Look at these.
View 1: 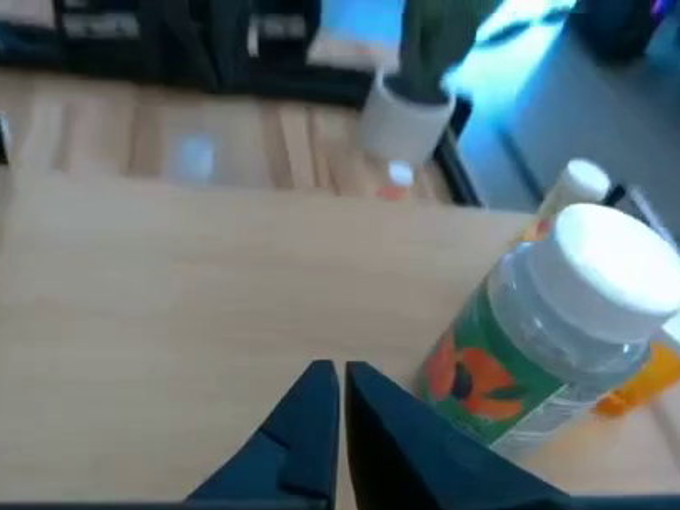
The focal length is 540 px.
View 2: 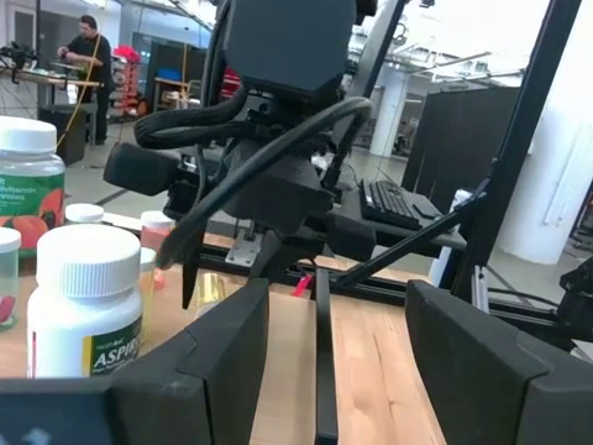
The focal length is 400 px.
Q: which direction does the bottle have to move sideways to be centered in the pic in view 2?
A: right
